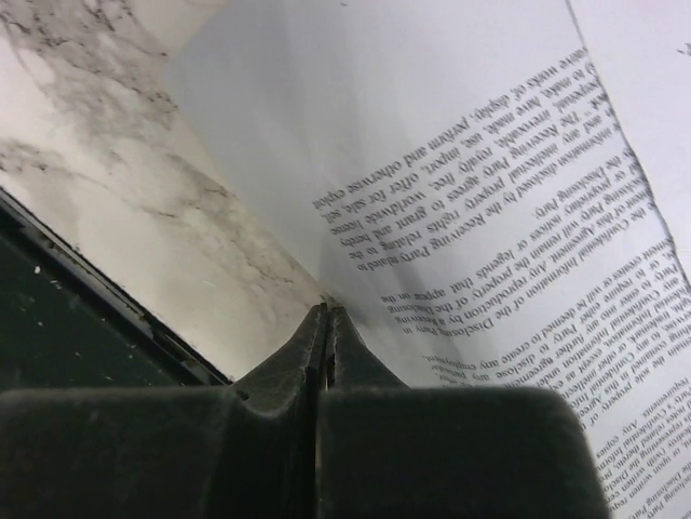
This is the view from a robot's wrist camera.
Q1. depth of the point at (x=263, y=269)
A1. 15.0 cm

Q2. Determine whether the point at (x=293, y=160) or the point at (x=262, y=358) is closer to the camera.
A2. the point at (x=293, y=160)

Q3. How far does the point at (x=443, y=325) lie from the point of view of this shot?
A3. 12.7 cm

Q4. How far back from the lens is the point at (x=506, y=187)?
A4. 11.5 cm

Q5. What's the camera depth reading for the point at (x=212, y=264)?
A5. 15.1 cm

Q6. How far away does the point at (x=236, y=491) sit from the point where this was shot?
A6. 4.1 cm

